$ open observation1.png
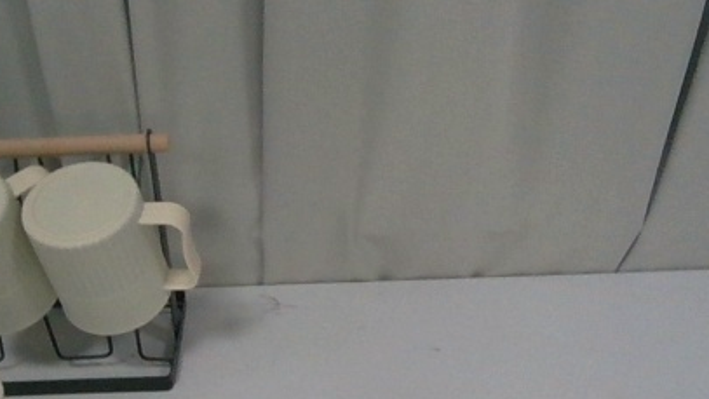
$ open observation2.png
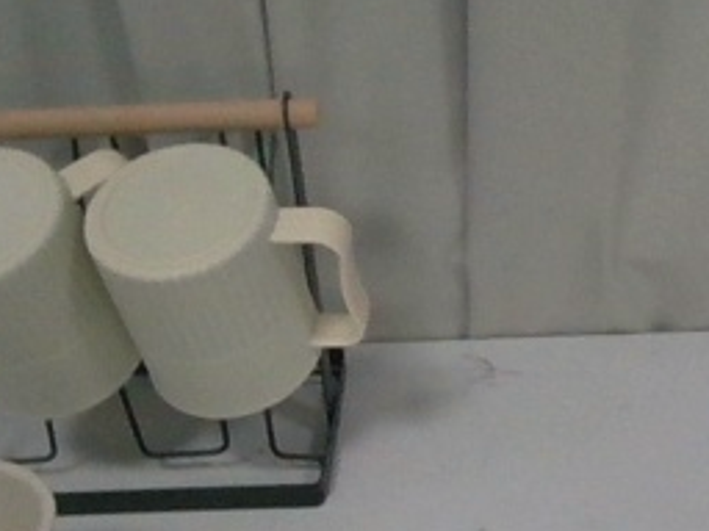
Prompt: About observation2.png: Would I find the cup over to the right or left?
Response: left

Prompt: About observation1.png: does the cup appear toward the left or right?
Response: left

